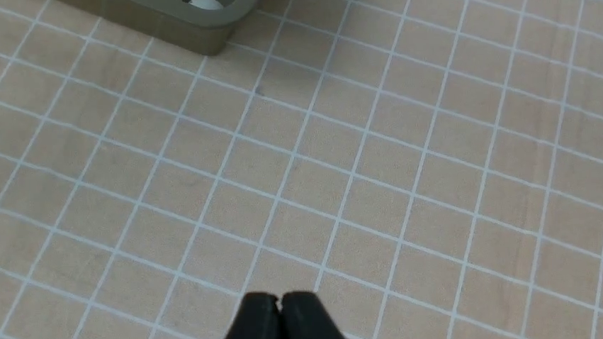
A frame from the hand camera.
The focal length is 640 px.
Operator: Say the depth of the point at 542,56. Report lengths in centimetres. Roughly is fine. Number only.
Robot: 56
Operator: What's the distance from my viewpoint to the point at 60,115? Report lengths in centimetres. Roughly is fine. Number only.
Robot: 49
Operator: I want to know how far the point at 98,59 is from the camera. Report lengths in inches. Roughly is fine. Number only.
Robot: 20
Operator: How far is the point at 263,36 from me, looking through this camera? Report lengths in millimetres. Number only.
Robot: 540
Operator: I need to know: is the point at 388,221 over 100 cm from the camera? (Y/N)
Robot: N.
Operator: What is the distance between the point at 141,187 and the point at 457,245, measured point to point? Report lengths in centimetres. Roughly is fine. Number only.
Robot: 24
